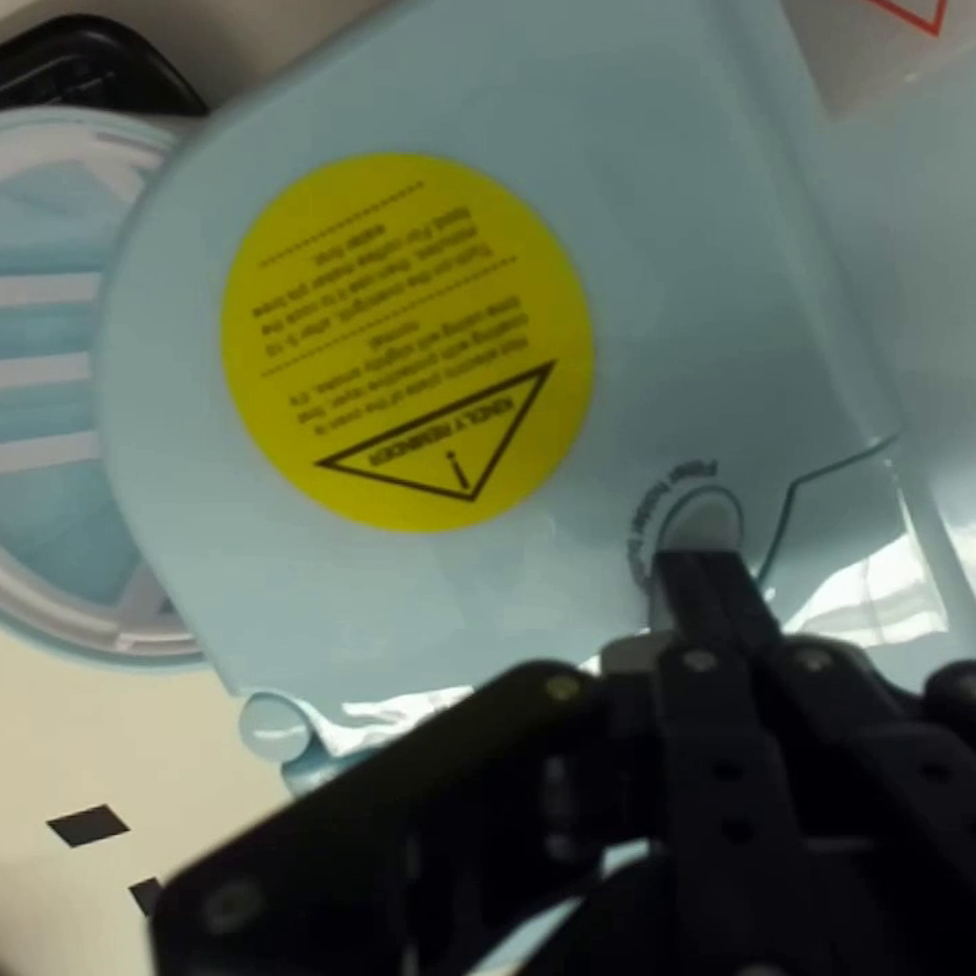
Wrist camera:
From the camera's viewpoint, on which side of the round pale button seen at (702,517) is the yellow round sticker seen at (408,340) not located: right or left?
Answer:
Right.
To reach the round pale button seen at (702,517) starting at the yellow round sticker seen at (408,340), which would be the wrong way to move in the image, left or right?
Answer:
Left.
